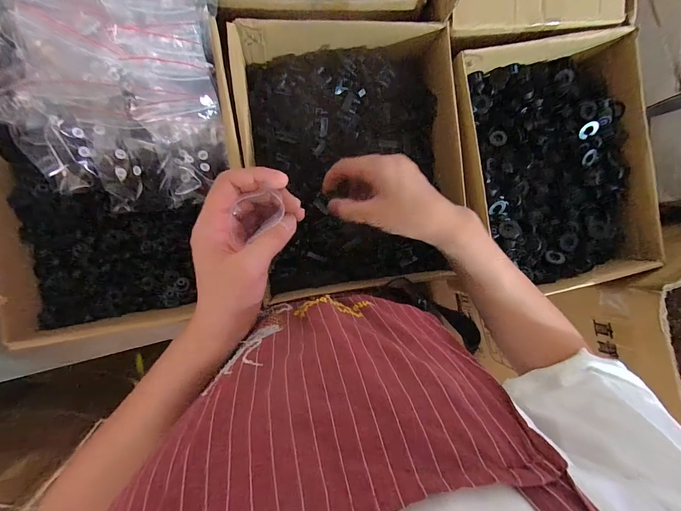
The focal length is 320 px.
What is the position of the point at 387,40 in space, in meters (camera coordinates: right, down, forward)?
(0.057, -0.262, 0.386)

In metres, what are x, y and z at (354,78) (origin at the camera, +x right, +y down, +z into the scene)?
(0.017, -0.222, 0.396)

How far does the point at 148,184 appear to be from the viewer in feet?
1.225

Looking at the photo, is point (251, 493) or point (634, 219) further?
point (634, 219)

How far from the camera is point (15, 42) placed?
29.1cm

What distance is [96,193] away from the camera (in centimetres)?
36.4

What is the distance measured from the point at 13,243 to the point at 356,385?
1.299 feet

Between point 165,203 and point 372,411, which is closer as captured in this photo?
point 372,411

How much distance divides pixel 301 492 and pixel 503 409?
118 mm

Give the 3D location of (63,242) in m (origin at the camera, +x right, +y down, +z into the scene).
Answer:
(-0.316, -0.015, 0.361)

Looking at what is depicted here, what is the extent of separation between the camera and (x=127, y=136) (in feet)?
1.130

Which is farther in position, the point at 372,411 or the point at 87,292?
the point at 87,292

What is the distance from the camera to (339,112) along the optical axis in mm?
415

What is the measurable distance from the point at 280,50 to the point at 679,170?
0.650 metres

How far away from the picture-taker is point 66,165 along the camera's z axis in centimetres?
33.1

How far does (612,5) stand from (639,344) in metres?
0.429

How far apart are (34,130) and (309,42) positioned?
31.1 cm

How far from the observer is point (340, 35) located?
38.3 centimetres

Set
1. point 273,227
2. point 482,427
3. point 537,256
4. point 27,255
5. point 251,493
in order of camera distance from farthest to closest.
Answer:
point 537,256 > point 27,255 > point 273,227 > point 482,427 > point 251,493

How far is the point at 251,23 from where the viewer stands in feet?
1.120

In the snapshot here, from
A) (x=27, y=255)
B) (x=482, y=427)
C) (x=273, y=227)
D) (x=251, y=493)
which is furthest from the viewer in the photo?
(x=27, y=255)

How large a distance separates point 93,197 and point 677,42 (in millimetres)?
825

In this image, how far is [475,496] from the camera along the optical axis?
5.67 inches
